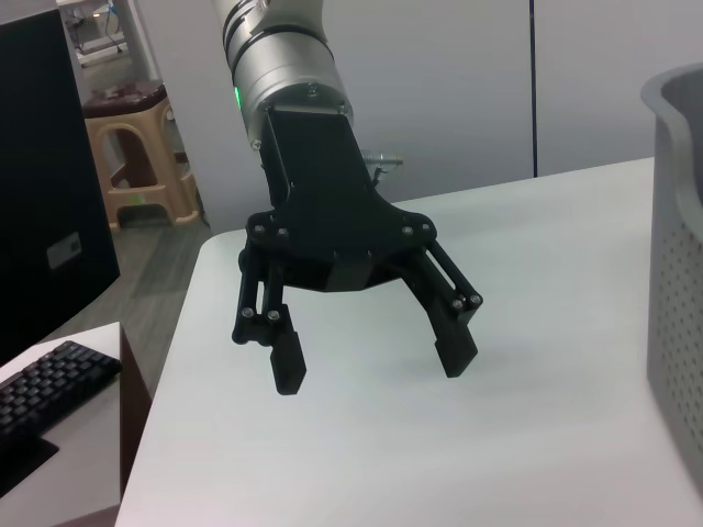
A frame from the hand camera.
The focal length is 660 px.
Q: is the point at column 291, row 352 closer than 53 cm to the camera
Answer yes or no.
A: Yes
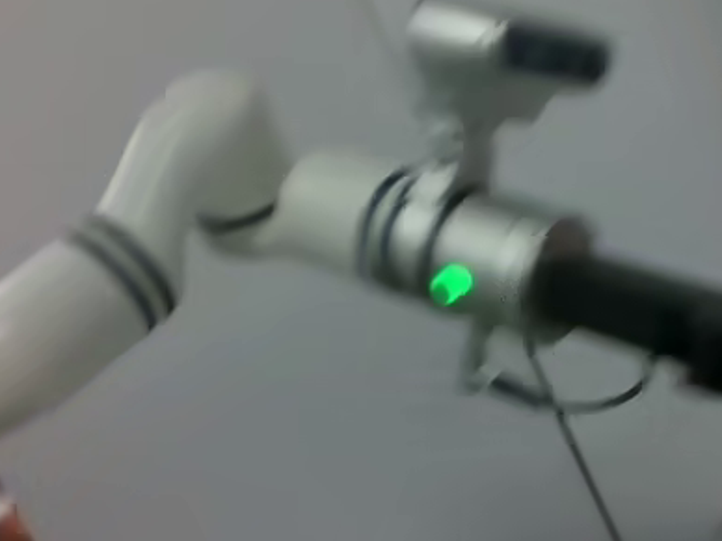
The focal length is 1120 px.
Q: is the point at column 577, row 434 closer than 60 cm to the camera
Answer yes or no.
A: No
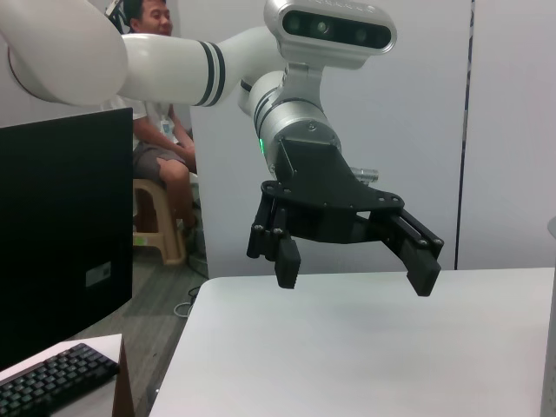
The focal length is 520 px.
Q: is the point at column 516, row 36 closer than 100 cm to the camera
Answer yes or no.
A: Yes
